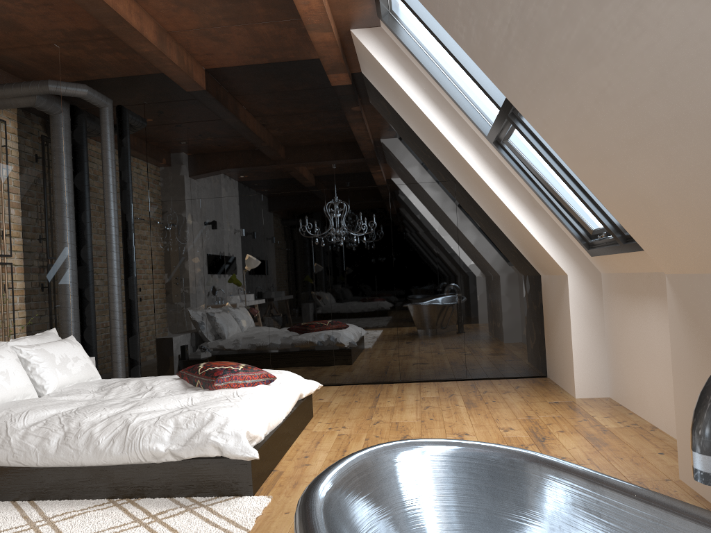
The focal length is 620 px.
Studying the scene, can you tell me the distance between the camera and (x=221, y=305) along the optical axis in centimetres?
641

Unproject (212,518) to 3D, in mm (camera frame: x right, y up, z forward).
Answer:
(-648, -1146, 2796)

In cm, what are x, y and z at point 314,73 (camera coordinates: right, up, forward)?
(-43, 199, 635)

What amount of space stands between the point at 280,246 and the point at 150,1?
8.37 feet

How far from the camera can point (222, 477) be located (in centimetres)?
310

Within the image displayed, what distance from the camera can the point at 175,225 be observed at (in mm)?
6477

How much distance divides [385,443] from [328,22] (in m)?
3.91

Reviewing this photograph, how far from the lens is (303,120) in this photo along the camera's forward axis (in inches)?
250

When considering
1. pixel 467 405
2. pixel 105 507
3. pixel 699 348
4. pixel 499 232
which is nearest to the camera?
pixel 699 348

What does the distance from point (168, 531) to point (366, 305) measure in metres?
3.78

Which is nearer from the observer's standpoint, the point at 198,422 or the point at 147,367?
the point at 198,422

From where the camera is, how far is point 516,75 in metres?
2.78

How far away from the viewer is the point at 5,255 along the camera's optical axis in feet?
15.7

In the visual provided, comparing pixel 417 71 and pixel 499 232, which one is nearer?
pixel 417 71

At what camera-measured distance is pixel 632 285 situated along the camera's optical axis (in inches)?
168

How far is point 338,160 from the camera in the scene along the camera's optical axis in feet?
20.7

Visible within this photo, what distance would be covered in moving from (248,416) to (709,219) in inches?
95.2

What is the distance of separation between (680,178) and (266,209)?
15.4 ft

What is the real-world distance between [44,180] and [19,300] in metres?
1.11

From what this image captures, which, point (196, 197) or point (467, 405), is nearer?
point (467, 405)

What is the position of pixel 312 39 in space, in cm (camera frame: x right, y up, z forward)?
(-35, 188, 511)

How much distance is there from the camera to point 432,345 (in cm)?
619

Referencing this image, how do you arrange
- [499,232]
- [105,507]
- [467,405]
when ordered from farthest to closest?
1. [499,232]
2. [467,405]
3. [105,507]
